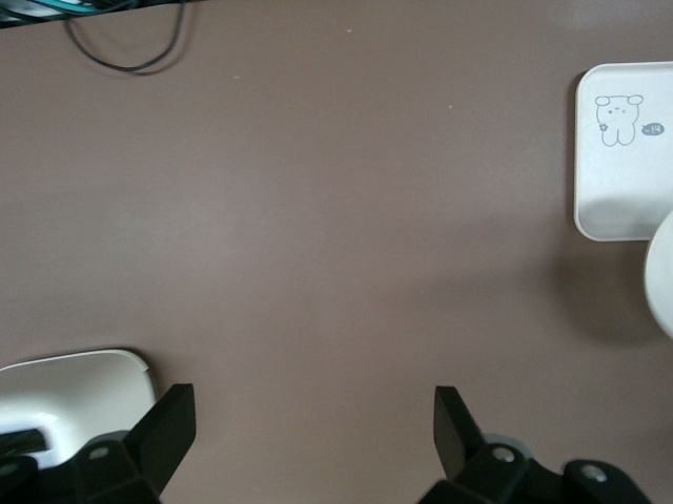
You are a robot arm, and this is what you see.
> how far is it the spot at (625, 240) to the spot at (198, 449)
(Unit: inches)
Roughly 25.1 in in a straight line.
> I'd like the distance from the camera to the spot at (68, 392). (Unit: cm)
The depth is 41.9 cm.
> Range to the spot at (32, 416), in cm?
The depth is 39.0 cm.
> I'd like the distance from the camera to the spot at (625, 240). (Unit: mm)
About 531 mm.
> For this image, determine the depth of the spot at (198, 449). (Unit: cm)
Depth: 55.6 cm.
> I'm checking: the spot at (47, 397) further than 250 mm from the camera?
yes
